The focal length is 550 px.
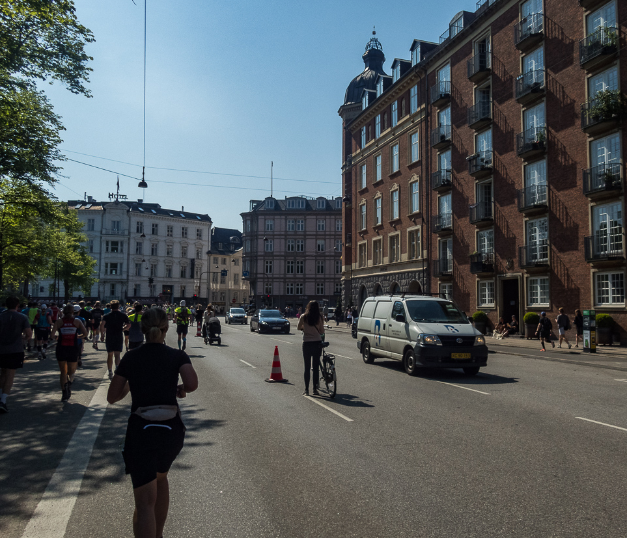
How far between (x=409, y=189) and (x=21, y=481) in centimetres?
3764

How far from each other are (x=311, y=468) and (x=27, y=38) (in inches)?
693

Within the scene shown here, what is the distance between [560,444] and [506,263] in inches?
995

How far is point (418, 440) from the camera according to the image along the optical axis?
21.5ft

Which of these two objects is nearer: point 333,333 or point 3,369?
point 3,369

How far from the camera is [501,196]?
30976mm

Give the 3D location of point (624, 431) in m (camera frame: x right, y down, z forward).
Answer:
(4.02, 2.11, 7.09)

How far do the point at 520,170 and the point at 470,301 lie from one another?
8409 mm

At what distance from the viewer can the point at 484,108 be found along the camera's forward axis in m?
32.5

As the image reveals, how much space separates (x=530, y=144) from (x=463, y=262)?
8881 millimetres

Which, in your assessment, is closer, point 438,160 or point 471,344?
point 471,344

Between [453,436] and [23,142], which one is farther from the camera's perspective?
[23,142]

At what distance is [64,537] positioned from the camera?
3.93m

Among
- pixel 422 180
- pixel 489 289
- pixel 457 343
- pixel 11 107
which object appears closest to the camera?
pixel 457 343

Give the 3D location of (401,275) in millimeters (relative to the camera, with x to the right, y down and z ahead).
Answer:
(6633, 489, 41282)

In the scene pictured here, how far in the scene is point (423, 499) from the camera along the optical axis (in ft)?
14.9

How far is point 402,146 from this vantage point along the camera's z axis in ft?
137

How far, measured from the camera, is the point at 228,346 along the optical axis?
23319 mm

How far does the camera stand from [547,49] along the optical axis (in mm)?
27557

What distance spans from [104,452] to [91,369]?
924cm

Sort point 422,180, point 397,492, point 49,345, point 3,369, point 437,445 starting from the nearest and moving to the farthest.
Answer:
point 397,492, point 437,445, point 3,369, point 49,345, point 422,180

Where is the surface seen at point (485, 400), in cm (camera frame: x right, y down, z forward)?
(300, 230, 956)

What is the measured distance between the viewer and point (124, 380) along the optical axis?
3.67 m
